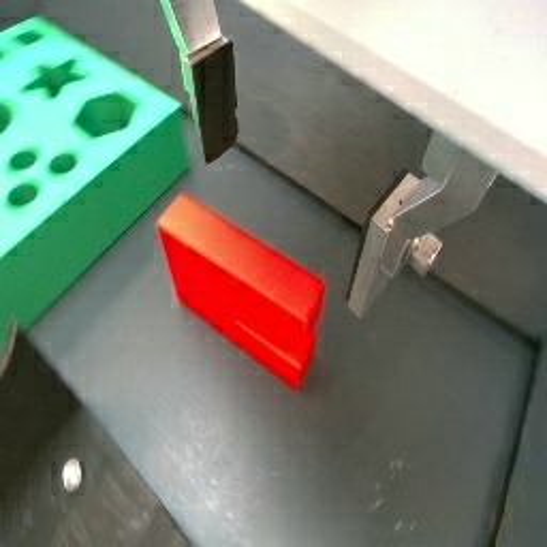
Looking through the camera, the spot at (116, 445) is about 19.8 cm away.
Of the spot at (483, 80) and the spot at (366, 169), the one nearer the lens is the spot at (483, 80).
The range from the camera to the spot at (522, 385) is 21.6 cm.
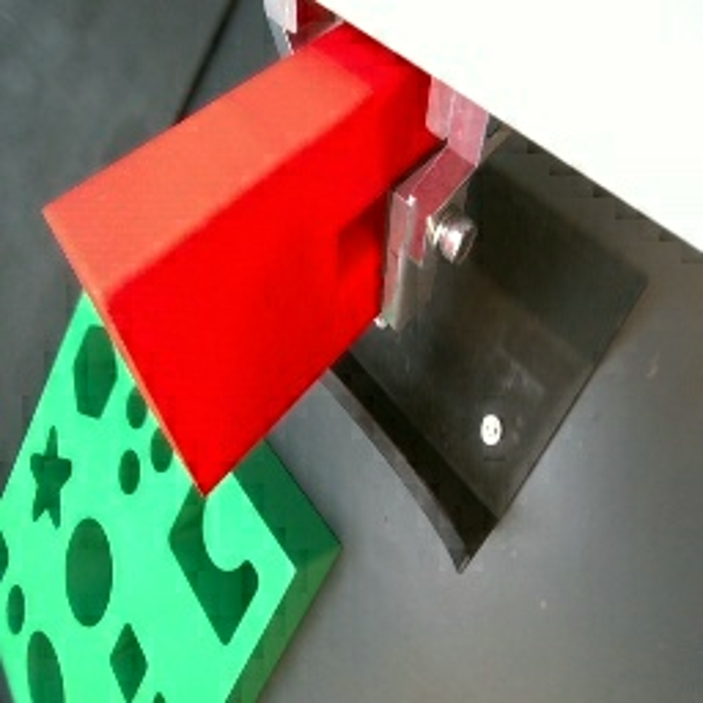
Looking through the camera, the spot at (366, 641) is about 24.3 cm away.
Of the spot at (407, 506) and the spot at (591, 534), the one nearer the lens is the spot at (591, 534).
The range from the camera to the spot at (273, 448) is 28.4 cm.
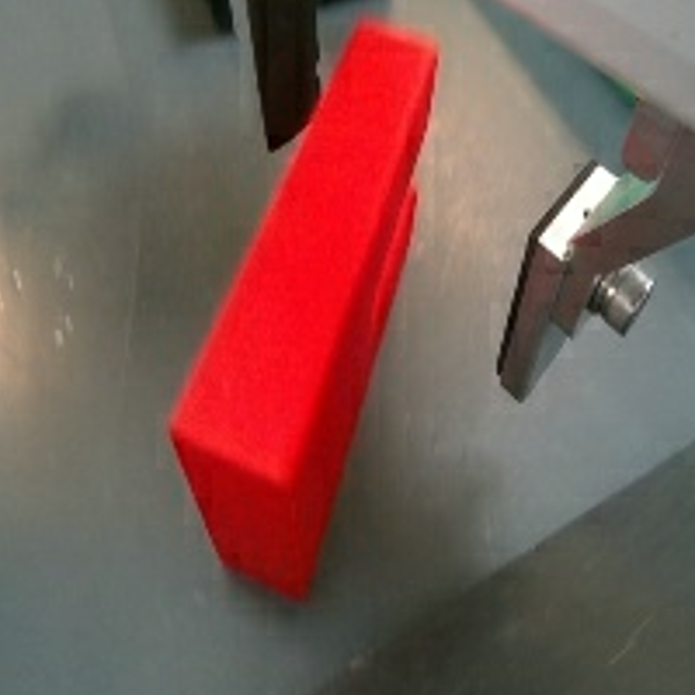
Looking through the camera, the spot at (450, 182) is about 21.1 cm away.
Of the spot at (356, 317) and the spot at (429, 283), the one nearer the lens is the spot at (356, 317).
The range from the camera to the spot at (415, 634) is 13.3 cm.
